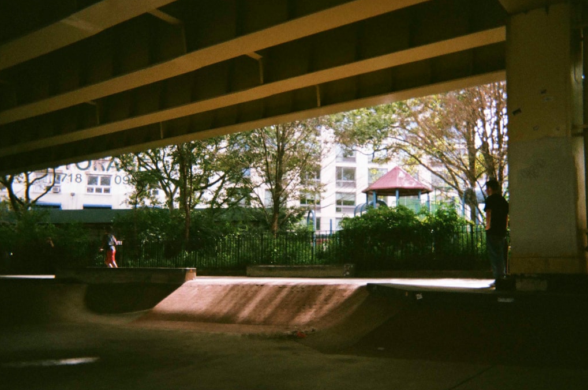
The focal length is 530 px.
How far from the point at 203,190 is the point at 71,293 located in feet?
62.0

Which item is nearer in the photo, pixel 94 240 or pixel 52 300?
pixel 52 300

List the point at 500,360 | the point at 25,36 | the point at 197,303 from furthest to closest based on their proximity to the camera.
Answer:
the point at 197,303
the point at 25,36
the point at 500,360

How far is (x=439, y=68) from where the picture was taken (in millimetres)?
13613

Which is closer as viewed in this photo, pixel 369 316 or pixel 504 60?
pixel 369 316

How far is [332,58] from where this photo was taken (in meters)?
12.8

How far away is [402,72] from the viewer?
14234 millimetres

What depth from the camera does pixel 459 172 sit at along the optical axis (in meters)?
24.0

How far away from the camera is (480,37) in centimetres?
1107

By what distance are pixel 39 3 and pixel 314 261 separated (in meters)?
14.8

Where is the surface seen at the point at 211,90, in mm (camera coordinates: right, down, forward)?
(-2353, -2970, 15010)

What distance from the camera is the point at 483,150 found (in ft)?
67.9

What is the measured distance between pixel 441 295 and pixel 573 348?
1.82 meters

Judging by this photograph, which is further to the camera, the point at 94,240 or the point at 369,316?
the point at 94,240

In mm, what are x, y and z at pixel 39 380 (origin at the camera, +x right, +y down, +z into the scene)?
(-2951, 2152, 6093)

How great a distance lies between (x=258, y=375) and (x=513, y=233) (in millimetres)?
5411

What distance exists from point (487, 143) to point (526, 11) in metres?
12.0

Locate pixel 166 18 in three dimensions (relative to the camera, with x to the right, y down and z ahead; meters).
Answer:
(-2.88, -3.98, 11.89)

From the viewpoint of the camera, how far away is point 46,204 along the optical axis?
59667 millimetres

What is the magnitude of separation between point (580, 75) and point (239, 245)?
17.6 m

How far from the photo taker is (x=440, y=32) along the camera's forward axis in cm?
1124

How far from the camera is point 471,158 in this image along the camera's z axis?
22011mm

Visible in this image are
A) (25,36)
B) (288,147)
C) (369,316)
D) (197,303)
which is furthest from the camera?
(288,147)
